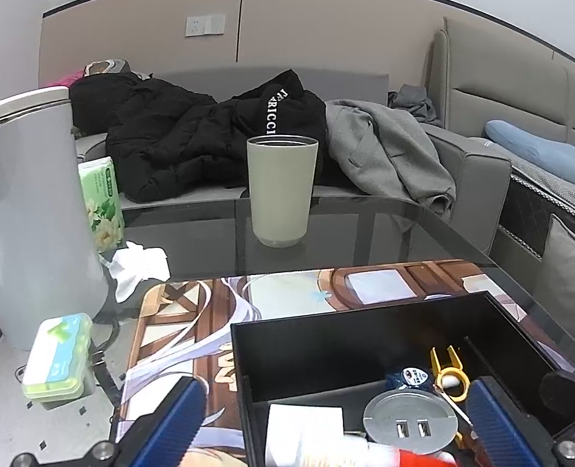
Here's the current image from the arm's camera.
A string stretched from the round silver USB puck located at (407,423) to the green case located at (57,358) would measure 24.2 cm.
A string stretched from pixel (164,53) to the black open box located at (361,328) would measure 150.2 cm.
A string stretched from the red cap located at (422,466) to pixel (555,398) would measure 7.4 cm.
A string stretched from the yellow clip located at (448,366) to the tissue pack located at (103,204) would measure 41.9 cm.
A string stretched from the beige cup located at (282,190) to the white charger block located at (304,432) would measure 27.9 cm.
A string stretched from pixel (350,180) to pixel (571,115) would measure 161.2 cm.
